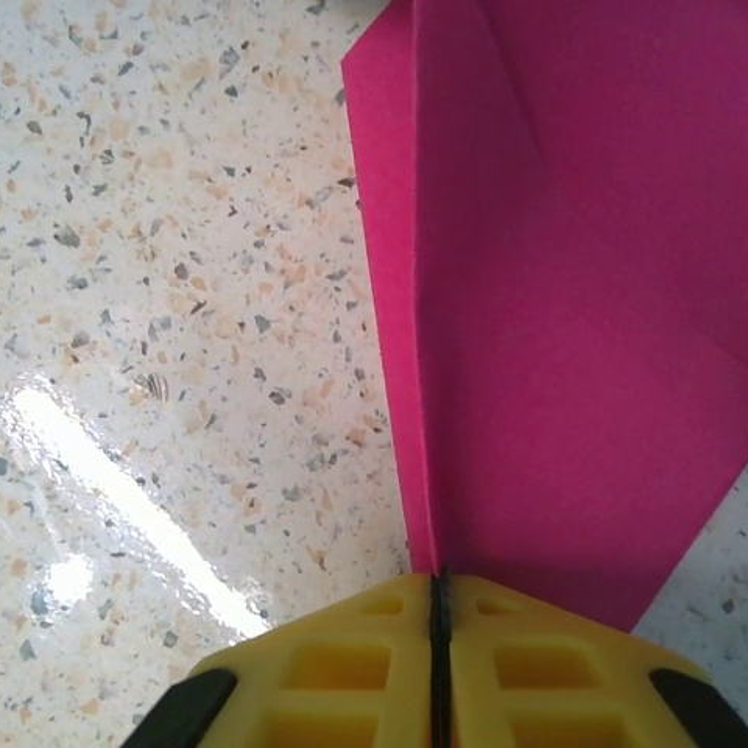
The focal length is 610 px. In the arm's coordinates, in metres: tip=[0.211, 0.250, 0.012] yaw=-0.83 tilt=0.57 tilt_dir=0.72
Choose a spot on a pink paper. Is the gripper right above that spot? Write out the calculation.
Pink paper: pixel (635, 206)
Where the gripper would land: (439, 599)
Gap right in the picture ~ 0.033 m
Gap up in the picture ~ 0.062 m
Picture right, in the arm's axes = (cos(yaw), sin(yaw)) = (cos(-0.83), sin(-0.83)) = (0.675, -0.738)
Picture up, in the arm's axes = (-sin(yaw), cos(yaw)) = (0.738, 0.675)
Move = gap right * picture right + gap up * picture up = 0.033 * (0.675, -0.738) + 0.062 * (0.738, 0.675) = (0.068, 0.017) m
Goal = tip + move = (0.211, 0.250) + (0.068, 0.017) = (0.279, 0.267) m
Length of the move = sqrt(0.068**2 + 0.017**2) = 0.070 m
Lined up (within 0.02 m)? 0.070 >= 0.02, so no
